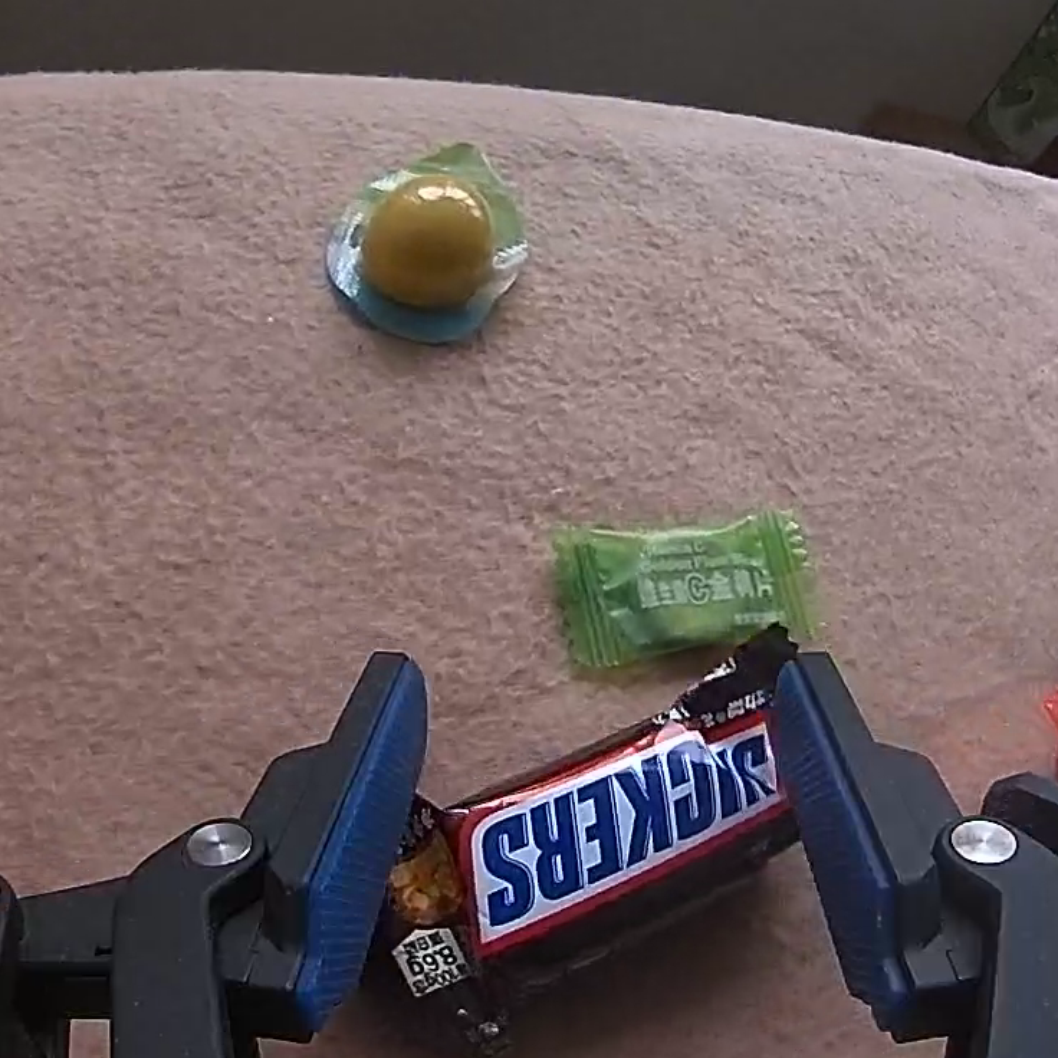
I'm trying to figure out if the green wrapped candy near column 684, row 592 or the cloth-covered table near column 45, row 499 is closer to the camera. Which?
the cloth-covered table
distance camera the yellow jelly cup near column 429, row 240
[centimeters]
16.0 cm
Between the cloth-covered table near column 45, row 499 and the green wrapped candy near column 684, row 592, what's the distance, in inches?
4.3 in
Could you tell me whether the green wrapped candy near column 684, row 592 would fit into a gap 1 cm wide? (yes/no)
no
